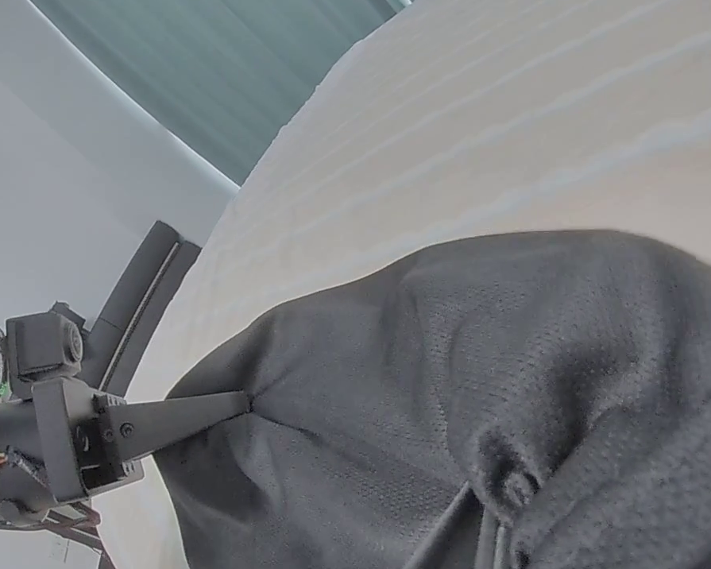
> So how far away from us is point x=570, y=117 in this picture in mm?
199
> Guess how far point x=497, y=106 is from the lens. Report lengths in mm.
273
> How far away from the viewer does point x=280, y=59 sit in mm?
1792
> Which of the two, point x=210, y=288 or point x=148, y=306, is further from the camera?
point x=148, y=306
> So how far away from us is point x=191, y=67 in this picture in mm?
1977
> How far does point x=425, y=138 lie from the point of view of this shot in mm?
340
